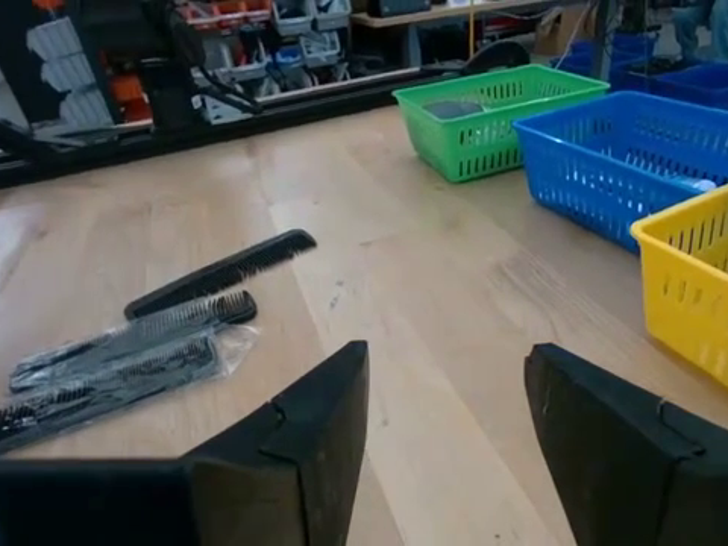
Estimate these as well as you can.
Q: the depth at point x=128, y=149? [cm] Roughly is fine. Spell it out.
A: Fifty-five centimetres
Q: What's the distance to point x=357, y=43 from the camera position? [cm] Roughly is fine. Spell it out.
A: Two hundred thirteen centimetres
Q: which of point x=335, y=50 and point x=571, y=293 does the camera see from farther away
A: Point x=335, y=50
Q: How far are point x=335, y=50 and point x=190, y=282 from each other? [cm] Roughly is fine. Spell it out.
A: One hundred ninety-five centimetres
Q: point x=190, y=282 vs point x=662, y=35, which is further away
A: Point x=662, y=35
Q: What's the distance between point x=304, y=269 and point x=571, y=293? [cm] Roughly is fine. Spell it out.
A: Sixteen centimetres
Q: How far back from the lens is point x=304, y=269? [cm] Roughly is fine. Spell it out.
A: Thirty-three centimetres
